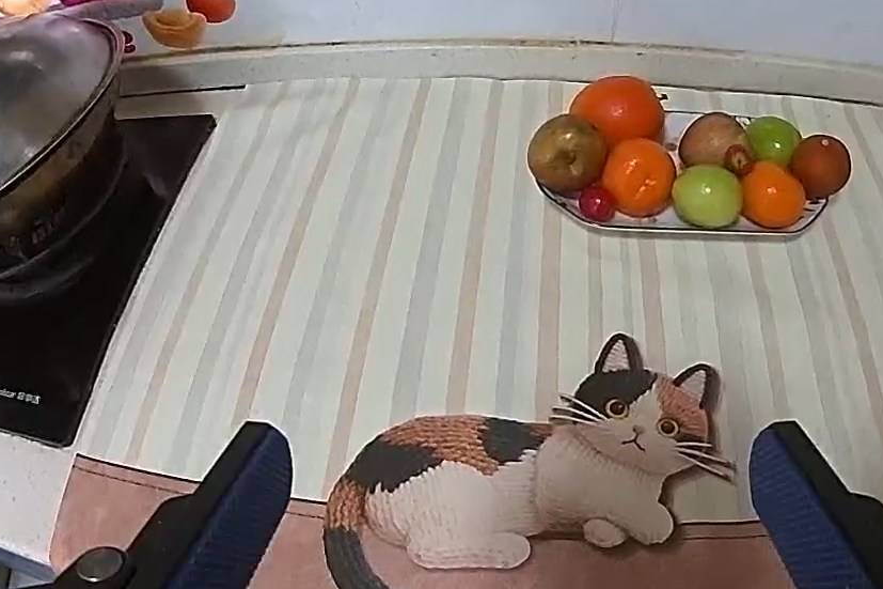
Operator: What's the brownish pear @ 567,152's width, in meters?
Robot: 0.065m
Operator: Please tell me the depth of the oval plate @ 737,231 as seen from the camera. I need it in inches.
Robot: 21.0in
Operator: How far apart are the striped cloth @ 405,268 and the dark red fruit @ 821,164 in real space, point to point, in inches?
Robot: 14.4in
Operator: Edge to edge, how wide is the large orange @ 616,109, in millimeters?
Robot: 78mm
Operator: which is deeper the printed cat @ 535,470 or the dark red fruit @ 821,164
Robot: the dark red fruit
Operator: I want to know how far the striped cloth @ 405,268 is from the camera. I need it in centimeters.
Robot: 53.3cm
